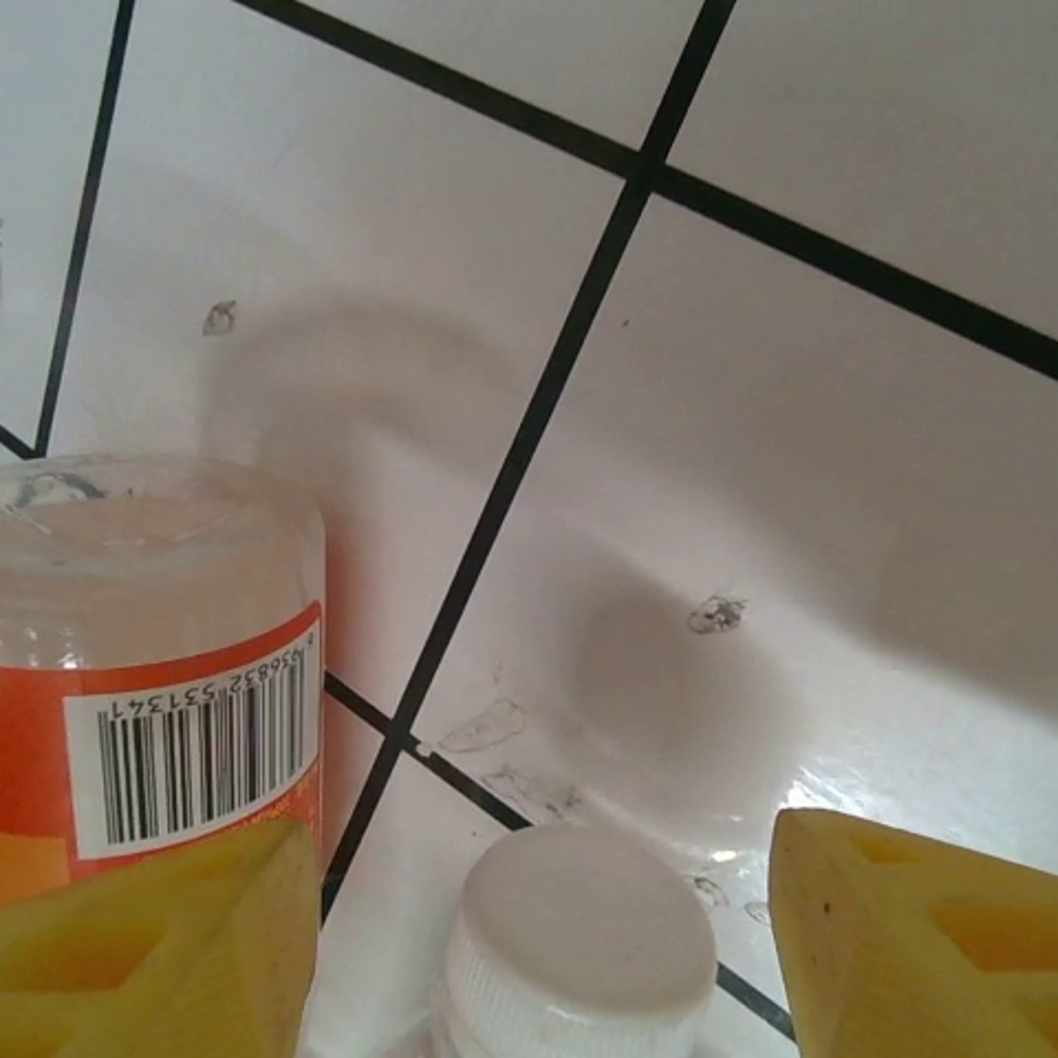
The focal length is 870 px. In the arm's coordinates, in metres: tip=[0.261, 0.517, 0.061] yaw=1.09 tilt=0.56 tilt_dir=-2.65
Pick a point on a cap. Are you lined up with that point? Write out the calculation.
Cap: pixel (580, 948)
Going straight down, the gripper lands at: (667, 725)
Offset right in the picture ≈ 0.002 m
Offset up in the picture ≈ -0.013 m
Picture right, in the arm's axes = (cos(yaw), sin(yaw)) = (cos(1.09), sin(1.09)) = (0.462, 0.887)
Picture up, in the arm's axes = (-sin(yaw), cos(yaw)) = (-0.887, 0.462)
Move = offset right × picture right + offset up × picture up = 0.002 × (0.462, 0.887) + (-0.013) × (-0.887, 0.462) = (0.012, -0.004) m
Target = tip + move = (0.261, 0.517) + (0.012, -0.004) = (0.273, 0.513) m
Length of the move = √(0.012² + (-0.004)²) = 0.013 m
Lined up (within 0.02 m)? 0.013 < 0.02, so yes
